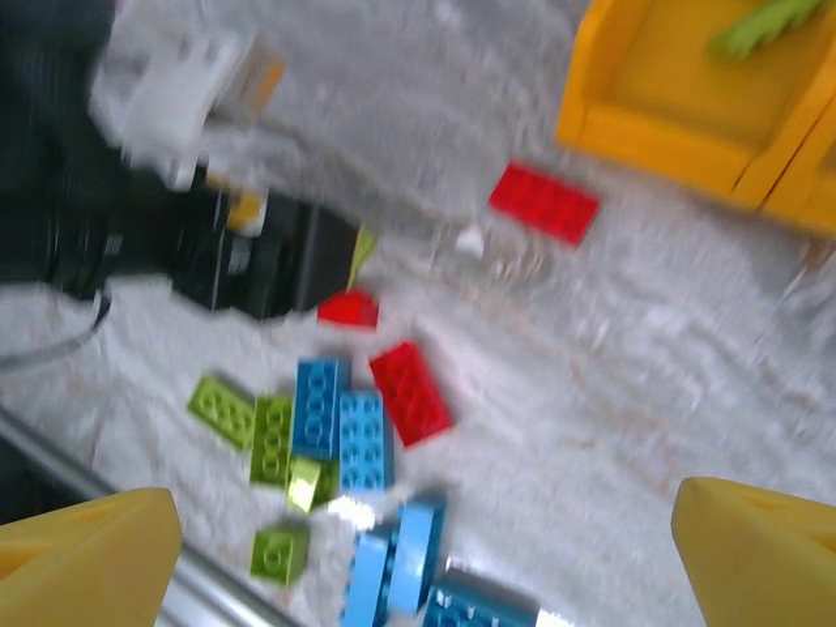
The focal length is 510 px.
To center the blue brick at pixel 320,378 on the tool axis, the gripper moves 6.9 centimeters to the left and 11.8 centimeters down.
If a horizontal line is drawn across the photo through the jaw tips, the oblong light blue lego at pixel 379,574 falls below it.
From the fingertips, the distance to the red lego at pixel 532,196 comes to 26.4 centimeters.
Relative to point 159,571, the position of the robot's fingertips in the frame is higher.
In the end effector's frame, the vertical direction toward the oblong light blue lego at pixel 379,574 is down.
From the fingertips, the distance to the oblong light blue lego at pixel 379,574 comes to 24.8 centimeters.
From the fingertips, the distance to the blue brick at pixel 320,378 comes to 26.8 centimeters.
